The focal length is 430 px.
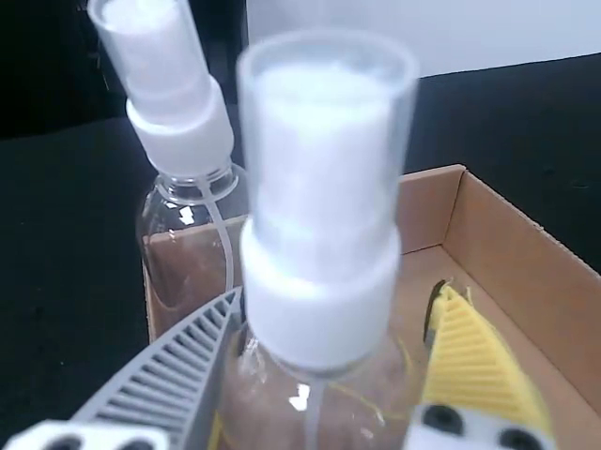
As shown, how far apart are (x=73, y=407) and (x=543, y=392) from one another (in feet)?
0.675

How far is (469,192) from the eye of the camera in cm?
21.9

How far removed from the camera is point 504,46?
0.773 m

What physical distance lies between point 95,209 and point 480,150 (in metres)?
0.308

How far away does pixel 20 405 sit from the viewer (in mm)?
186

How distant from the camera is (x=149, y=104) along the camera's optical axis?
92mm

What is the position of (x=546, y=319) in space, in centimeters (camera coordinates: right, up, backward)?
(11.6, -4.5, -19.5)

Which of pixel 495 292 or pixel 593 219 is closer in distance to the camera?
pixel 495 292

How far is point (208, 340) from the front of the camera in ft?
0.334

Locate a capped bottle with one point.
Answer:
(319, 234)

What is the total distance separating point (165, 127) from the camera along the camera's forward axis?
0.315 feet

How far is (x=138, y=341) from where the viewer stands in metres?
0.211

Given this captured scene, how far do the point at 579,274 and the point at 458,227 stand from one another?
2.78 inches

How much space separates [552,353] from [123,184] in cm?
28.6

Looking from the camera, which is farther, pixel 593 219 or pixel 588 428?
pixel 593 219

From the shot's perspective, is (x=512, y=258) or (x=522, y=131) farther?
(x=522, y=131)

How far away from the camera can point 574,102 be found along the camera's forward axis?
0.437 m

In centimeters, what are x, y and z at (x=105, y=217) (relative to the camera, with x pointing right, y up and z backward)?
(-12.4, 0.2, -28.8)
